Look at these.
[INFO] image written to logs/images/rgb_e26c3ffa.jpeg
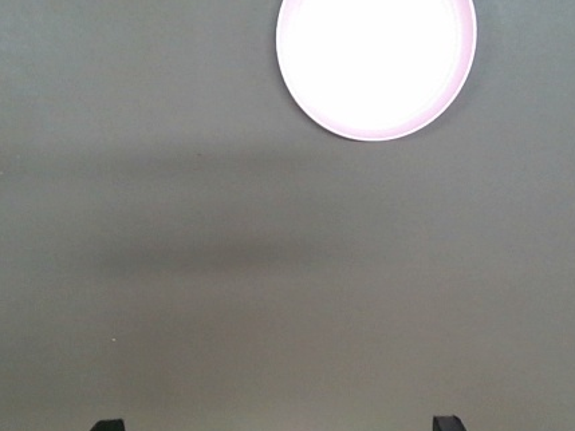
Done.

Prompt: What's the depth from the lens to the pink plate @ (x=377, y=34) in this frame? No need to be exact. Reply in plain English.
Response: Roughly 52 cm.

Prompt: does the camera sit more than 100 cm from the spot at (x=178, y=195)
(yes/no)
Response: no

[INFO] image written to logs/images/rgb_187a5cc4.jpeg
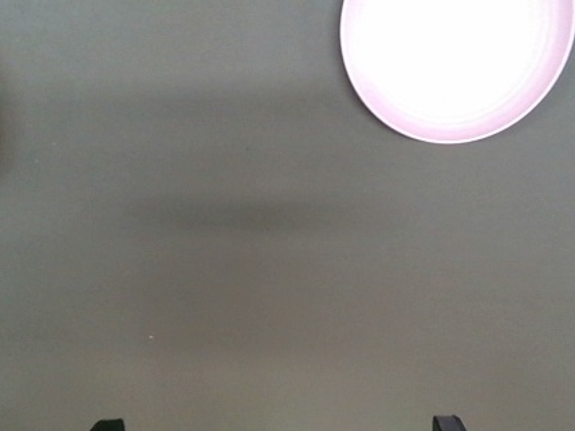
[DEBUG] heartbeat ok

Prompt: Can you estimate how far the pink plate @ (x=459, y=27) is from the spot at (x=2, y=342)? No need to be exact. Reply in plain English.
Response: I get 64 cm.

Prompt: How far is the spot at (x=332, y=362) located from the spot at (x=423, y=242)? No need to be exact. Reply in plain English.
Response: 18 cm

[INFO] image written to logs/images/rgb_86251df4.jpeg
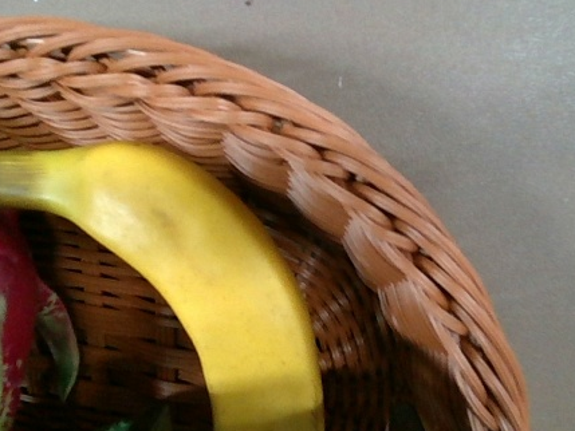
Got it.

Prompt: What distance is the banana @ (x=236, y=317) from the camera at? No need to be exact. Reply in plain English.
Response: It's about 15 cm away.

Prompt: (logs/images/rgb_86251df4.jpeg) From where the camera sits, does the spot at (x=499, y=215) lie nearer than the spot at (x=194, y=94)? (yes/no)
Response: no

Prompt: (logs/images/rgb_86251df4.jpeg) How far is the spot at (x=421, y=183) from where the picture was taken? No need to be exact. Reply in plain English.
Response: It's 18 cm away.

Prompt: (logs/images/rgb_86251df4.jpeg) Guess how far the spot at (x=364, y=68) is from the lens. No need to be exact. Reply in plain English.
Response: Depth: 18 cm.

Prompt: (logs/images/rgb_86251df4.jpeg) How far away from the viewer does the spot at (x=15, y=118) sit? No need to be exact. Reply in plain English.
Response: Roughly 17 cm from the viewpoint.

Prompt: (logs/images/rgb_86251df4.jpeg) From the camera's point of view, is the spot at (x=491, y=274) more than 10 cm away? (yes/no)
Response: yes

